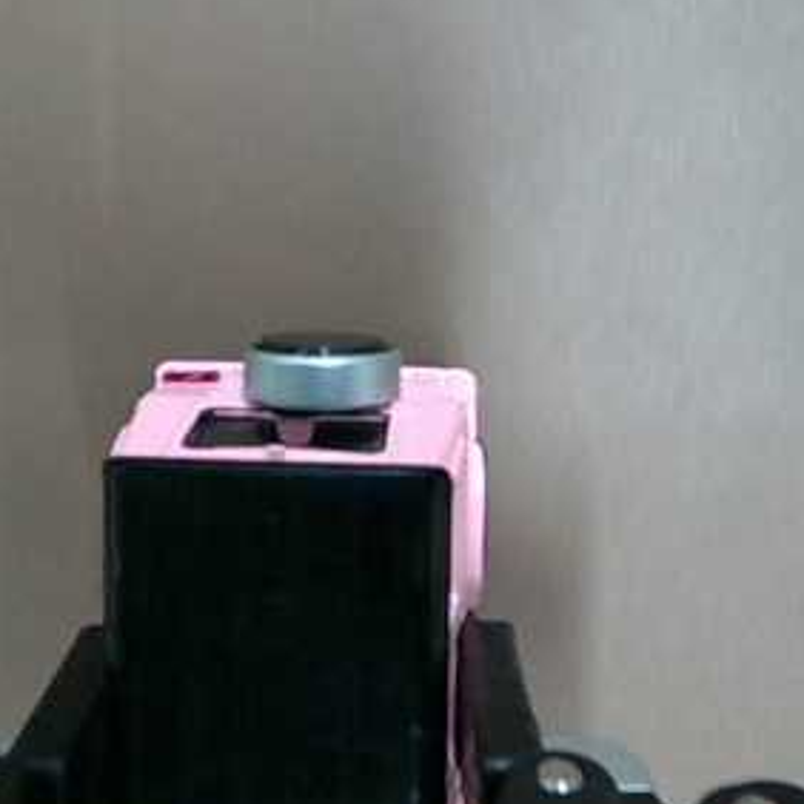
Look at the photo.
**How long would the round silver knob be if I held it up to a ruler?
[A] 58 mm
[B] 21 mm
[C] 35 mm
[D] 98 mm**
[B] 21 mm

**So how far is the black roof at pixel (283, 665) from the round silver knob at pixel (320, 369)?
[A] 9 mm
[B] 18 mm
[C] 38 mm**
[C] 38 mm

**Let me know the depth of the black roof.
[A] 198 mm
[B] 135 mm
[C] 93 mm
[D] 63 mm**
[B] 135 mm

